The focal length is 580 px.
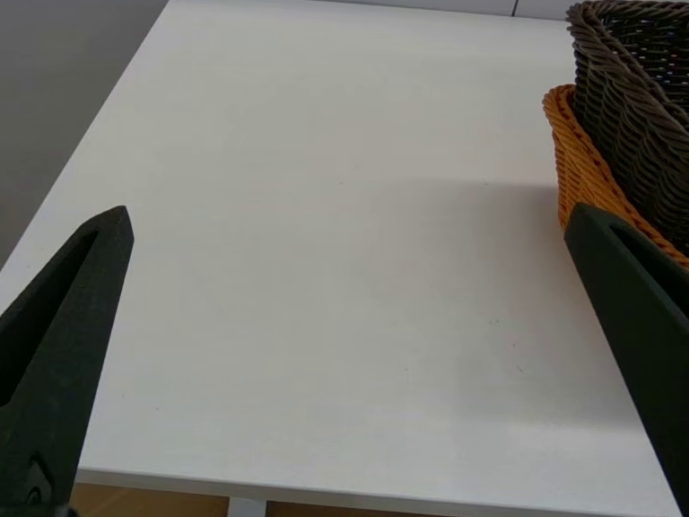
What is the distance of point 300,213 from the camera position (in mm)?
420

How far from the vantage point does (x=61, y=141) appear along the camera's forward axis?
0.851 meters

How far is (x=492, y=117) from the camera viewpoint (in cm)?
54.0

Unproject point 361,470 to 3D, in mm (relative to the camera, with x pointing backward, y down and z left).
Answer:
(-291, 106, -8)

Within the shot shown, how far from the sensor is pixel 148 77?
531 millimetres

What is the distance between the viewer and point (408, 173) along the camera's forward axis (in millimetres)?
467

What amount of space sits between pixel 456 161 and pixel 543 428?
240mm

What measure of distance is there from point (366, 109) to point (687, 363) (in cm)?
46.6

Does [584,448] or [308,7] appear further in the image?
[308,7]

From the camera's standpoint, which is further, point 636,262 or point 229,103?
point 229,103

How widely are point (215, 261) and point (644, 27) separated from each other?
334mm

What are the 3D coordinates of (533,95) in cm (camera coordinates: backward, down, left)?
(-57.5, -16.1, -18.5)

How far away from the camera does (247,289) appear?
365 millimetres

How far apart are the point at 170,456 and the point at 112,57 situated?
62.9 centimetres

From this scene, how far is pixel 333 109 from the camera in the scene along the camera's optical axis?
20.62 inches

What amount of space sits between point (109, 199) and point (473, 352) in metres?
0.270

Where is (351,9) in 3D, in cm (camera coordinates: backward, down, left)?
(-67.7, -29.4, -0.7)

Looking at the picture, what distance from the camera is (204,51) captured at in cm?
57.5

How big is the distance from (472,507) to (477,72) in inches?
17.58

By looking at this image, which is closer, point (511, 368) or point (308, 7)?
point (511, 368)

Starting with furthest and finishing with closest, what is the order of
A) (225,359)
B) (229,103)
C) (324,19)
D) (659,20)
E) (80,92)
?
1. (80,92)
2. (324,19)
3. (229,103)
4. (659,20)
5. (225,359)

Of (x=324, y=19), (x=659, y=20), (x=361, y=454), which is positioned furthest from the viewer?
(x=324, y=19)

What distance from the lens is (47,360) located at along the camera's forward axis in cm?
7.7
